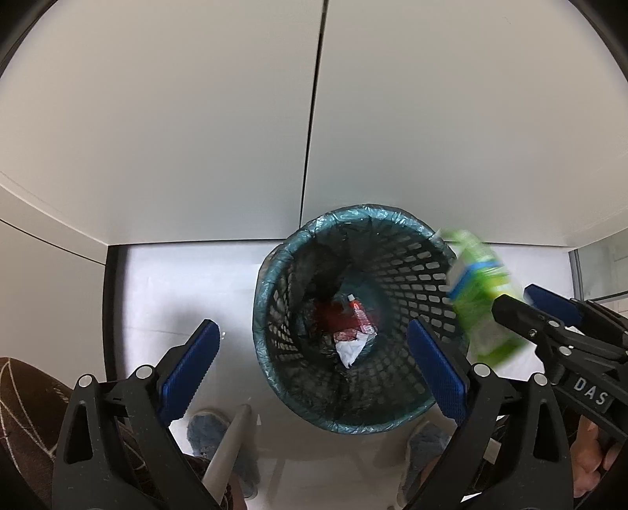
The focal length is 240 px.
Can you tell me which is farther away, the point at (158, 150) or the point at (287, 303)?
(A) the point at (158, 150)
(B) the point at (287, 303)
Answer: B
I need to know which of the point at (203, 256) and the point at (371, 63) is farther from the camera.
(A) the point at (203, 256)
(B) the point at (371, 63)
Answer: A
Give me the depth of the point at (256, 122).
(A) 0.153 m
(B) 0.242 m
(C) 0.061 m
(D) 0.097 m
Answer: A
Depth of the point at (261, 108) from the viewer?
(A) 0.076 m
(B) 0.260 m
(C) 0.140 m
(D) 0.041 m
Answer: C
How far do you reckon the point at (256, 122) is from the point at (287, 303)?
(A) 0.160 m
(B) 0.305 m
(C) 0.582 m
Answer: B
